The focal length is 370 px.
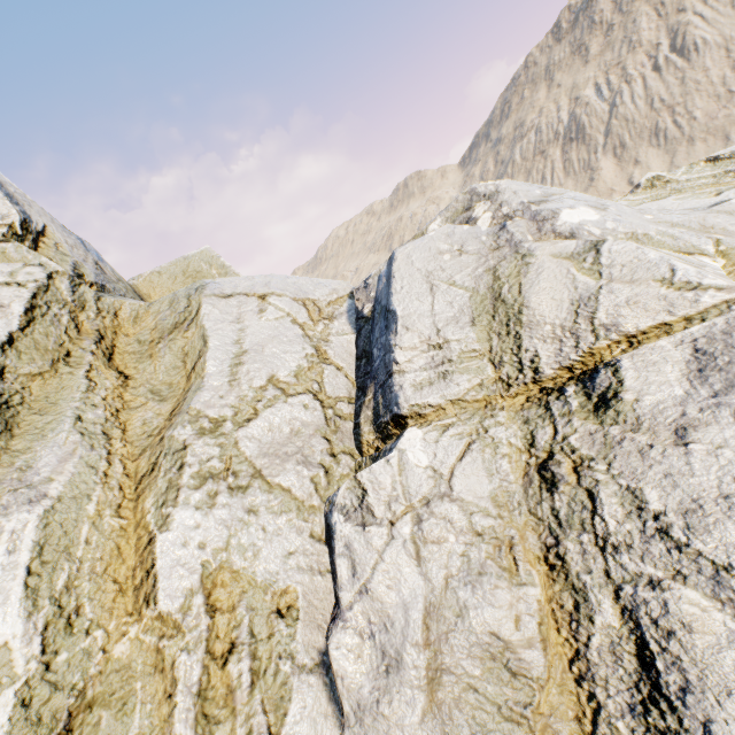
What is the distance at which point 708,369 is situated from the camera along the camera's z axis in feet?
10.7

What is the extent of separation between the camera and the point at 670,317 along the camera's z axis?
3613 mm

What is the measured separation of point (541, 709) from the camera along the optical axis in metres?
3.09

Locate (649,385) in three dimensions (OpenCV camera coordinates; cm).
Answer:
(266, 17, 347)

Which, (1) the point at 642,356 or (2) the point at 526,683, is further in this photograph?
(1) the point at 642,356

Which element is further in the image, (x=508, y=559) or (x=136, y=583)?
(x=136, y=583)

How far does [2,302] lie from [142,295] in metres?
6.59

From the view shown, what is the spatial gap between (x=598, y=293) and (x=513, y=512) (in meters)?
2.62

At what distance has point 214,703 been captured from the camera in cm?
335

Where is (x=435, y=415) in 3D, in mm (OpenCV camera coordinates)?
(877, 612, 4719)

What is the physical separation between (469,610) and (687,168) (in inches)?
893

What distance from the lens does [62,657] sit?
10.8ft

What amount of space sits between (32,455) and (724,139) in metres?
59.4

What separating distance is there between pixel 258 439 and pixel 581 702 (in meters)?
4.44

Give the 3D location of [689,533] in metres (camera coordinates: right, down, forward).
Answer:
(2.54, 1.31, 2.89)

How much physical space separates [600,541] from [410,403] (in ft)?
7.85

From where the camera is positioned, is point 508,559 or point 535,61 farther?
point 535,61

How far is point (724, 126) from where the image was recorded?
3928 cm

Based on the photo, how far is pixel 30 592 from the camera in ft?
11.0

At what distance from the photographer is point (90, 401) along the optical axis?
526 cm

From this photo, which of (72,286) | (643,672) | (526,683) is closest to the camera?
(643,672)

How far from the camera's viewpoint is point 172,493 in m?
4.45

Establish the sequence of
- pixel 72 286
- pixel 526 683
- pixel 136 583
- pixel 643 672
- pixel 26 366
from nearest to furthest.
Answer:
1. pixel 643 672
2. pixel 526 683
3. pixel 136 583
4. pixel 26 366
5. pixel 72 286
